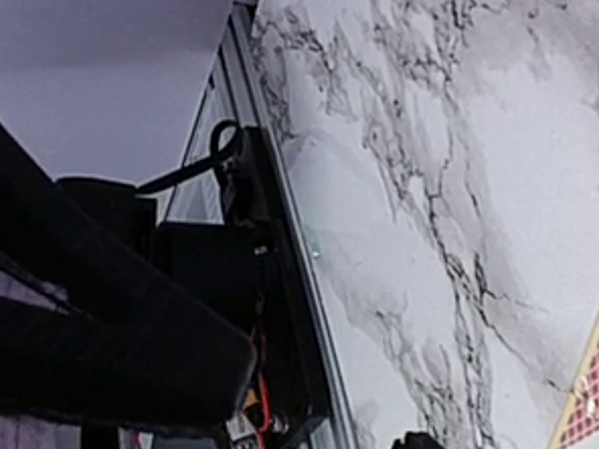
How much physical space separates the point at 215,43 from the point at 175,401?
504 millimetres

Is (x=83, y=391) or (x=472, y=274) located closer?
(x=83, y=391)

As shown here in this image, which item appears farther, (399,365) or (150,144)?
(150,144)

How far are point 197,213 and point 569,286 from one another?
371mm

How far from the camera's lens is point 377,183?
0.983 ft

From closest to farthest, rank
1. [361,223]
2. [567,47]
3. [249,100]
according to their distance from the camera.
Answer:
[567,47] < [361,223] < [249,100]

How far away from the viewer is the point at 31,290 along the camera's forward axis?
0.091 m

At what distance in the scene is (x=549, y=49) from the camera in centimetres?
20.2

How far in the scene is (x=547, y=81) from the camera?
0.203m

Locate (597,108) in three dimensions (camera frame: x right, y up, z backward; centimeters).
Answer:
(8.5, 3.0, -18.4)

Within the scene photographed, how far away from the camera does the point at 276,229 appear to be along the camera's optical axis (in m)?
0.386

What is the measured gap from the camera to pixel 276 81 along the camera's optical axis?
41.7cm

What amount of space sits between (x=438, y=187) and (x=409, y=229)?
2.5 centimetres

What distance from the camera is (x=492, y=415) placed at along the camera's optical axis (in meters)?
0.217

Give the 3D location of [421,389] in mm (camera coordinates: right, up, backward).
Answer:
(47, -62, -257)

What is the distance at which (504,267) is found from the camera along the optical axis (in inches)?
8.63

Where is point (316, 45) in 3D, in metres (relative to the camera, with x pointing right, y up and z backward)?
(0.010, 0.095, -0.365)

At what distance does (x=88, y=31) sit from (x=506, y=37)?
1.254ft

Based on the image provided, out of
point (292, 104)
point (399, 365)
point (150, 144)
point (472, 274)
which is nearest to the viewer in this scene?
point (472, 274)

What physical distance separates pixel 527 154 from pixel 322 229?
0.151 meters

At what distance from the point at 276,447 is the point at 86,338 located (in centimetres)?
30.2

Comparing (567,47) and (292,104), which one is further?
(292,104)

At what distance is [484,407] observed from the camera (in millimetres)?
221
